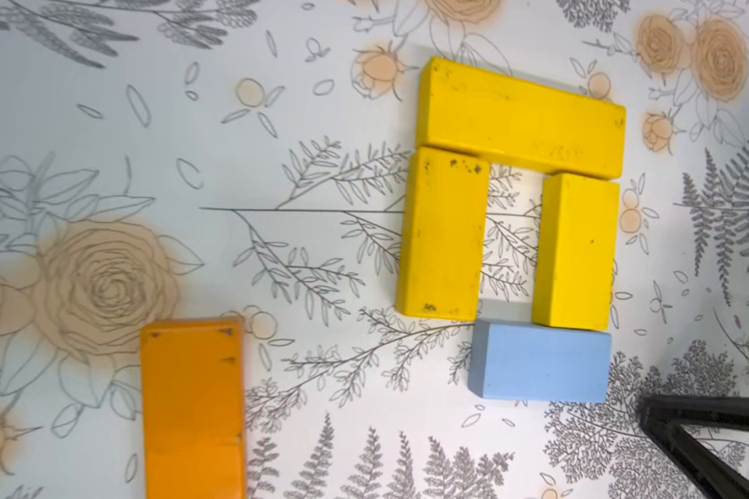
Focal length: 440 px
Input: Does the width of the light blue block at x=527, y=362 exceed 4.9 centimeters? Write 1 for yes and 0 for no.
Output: 0
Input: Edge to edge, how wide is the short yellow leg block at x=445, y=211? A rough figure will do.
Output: It's about 3 centimeters across.
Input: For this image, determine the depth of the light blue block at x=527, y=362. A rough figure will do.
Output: The depth is 18 centimeters.
